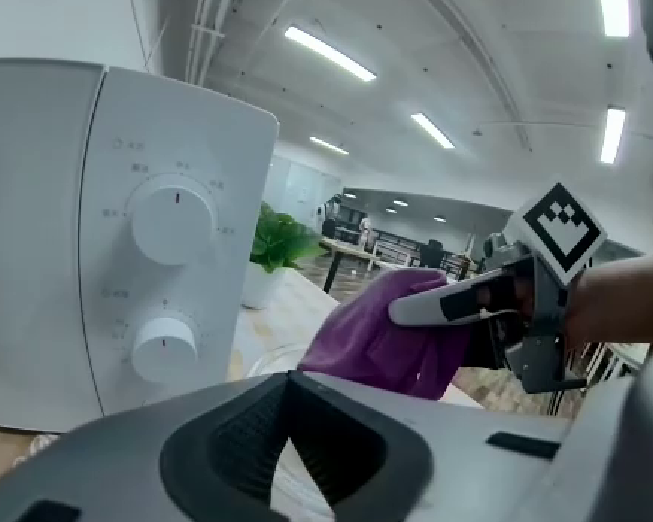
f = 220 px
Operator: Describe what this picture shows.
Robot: A gripper's dark jaws are in the foreground beside a white appliance with two dials, while a second hand-held gripper with a black and white marker is at a purple cloth, with a green plant and a large bright room behind.
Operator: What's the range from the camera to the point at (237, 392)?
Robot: 77 mm
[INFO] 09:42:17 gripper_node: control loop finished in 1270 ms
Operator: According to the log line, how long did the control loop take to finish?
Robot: The control loop took 1270 ms to finish.
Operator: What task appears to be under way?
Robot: Handling a purple cloth, perhaps to wipe something
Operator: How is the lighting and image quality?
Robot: Brightly lit, wide-angle, slightly soft
